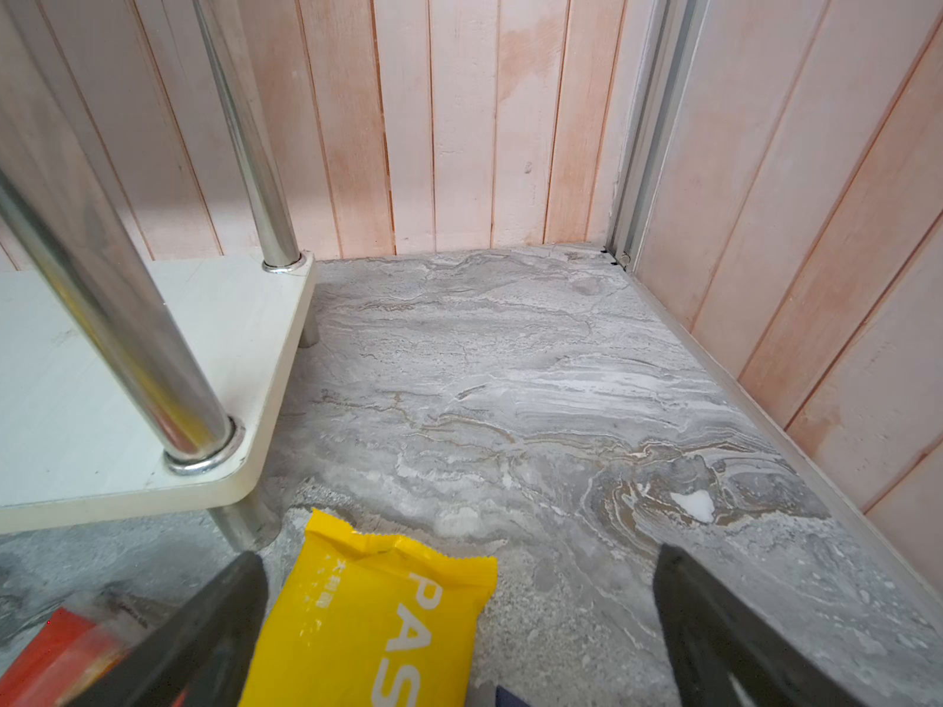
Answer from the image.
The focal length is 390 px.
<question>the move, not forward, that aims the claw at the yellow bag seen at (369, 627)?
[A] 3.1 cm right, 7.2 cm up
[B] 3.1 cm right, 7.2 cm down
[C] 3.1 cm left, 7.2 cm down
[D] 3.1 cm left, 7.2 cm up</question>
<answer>C</answer>
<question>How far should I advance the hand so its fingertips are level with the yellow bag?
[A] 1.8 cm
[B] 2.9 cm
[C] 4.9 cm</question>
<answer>B</answer>
